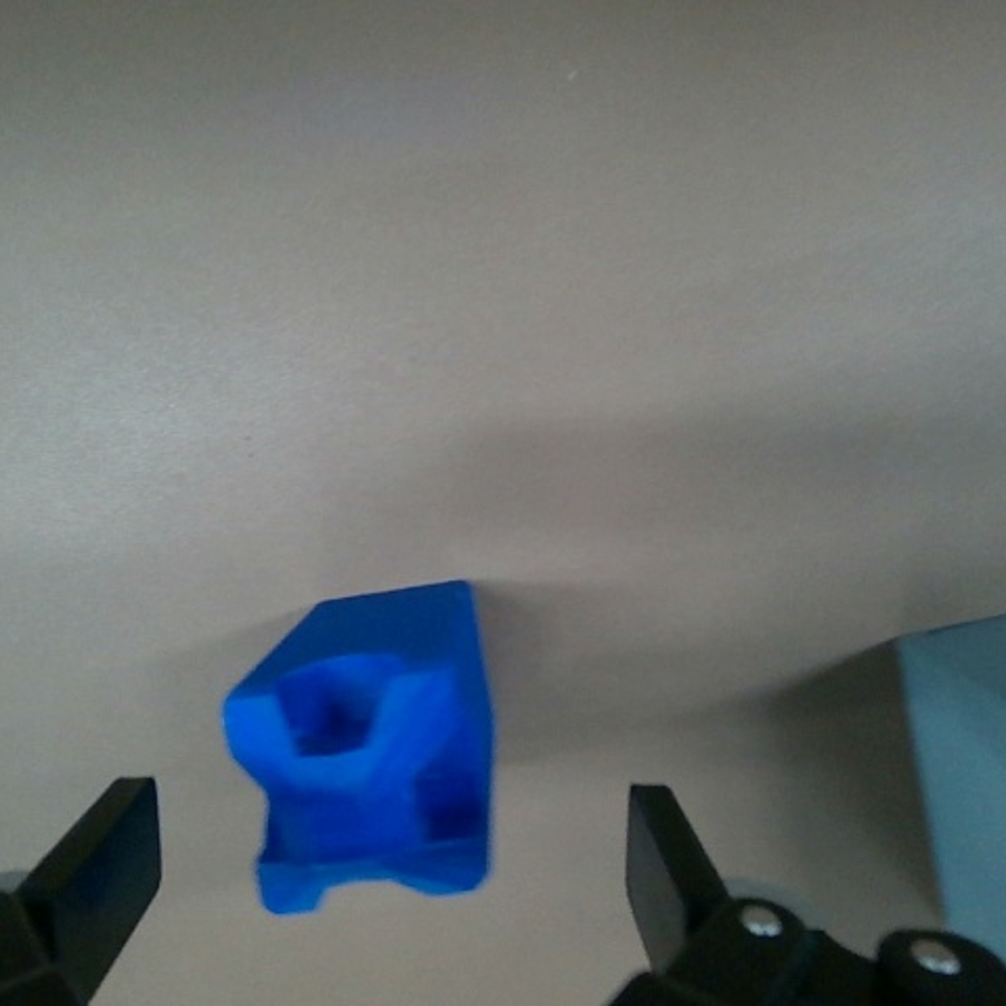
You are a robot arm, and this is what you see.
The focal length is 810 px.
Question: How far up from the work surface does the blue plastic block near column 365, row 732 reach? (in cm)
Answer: 8.6

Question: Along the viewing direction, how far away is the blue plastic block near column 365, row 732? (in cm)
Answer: 15.2

